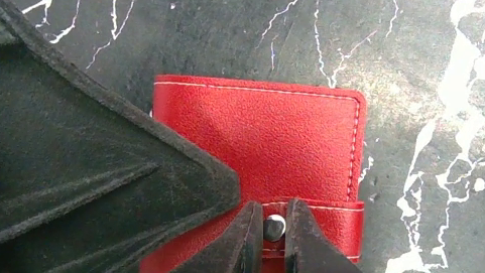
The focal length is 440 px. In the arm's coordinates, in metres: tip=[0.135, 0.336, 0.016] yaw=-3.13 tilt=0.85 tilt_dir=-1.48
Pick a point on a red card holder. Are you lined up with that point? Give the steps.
Red card holder: pixel (281, 130)
Spot straight below the gripper: (279, 205)
Gap right in the picture ≈ 0.003 m
Gap up in the picture ≈ 0.028 m
Picture right, in the arm's axes = (cos(yaw), sin(yaw)) = (cos(-3.13), sin(-3.13)) = (-1.000, -0.012)
Picture up, in the arm's axes = (-sin(yaw), cos(yaw)) = (0.012, -1.000)
Move = gap right × picture right + gap up × picture up = 0.003 × (-1.000, -0.012) + 0.028 × (0.012, -1.000) = (-0.003, -0.028) m
Target = tip + move = (0.135, 0.336) + (-0.003, -0.028) = (0.132, 0.308) m
Length of the move = √((-0.003)² + (-0.028)²) = 0.028 m
Lined up (within 0.02 m)? 0.028 ≥ 0.02, so no
